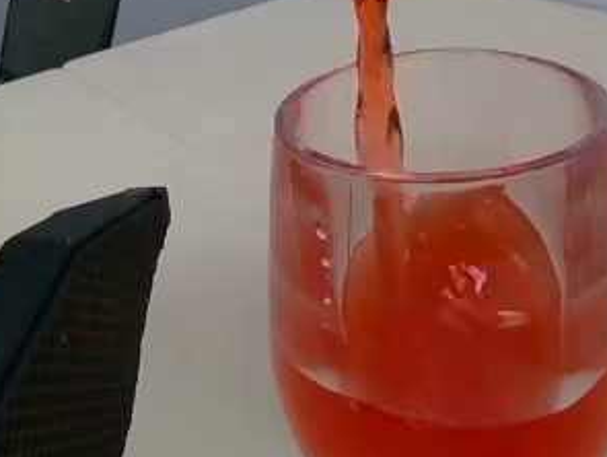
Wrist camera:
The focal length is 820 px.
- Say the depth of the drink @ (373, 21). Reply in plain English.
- I'd estimate 15.5 centimetres.
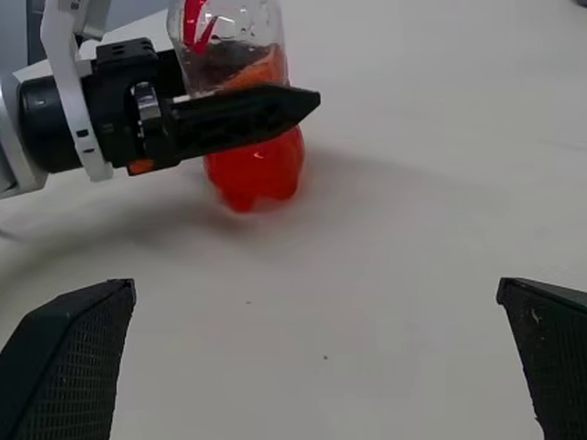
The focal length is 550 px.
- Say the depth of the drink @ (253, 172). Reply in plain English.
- I'd estimate 30.3 centimetres.
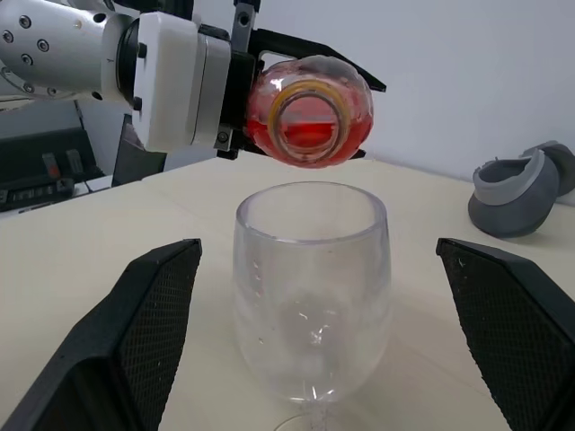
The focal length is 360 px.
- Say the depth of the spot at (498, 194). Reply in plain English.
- I'd estimate 41.5 centimetres.
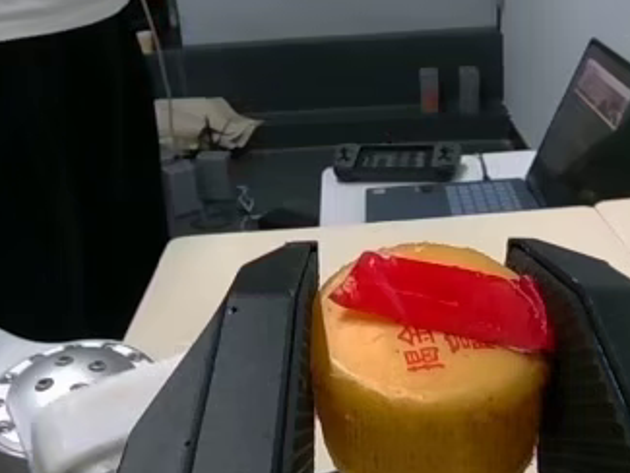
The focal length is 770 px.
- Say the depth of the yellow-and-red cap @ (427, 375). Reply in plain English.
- I'd estimate 8.0 centimetres.
